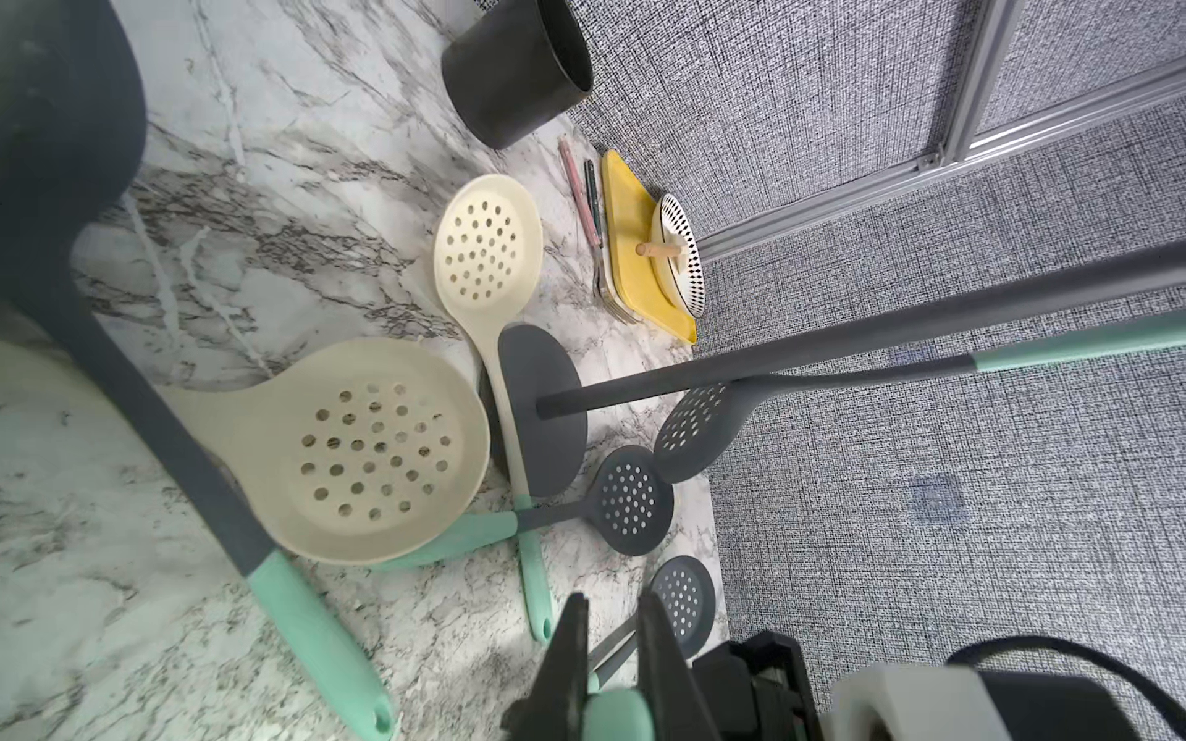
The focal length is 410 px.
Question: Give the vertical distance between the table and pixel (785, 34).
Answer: 0.241 metres

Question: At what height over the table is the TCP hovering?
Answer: 0.167 metres

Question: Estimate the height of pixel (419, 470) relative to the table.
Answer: 0.034 metres

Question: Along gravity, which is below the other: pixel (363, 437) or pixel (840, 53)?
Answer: pixel (363, 437)

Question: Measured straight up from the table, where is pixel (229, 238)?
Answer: 0.000 metres

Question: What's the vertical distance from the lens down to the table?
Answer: 0.221 metres

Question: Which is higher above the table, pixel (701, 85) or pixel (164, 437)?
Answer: pixel (701, 85)

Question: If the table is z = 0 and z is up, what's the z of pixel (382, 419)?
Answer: 0.021 metres

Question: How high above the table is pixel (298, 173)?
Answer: 0.000 metres

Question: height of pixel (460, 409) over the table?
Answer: 0.047 metres

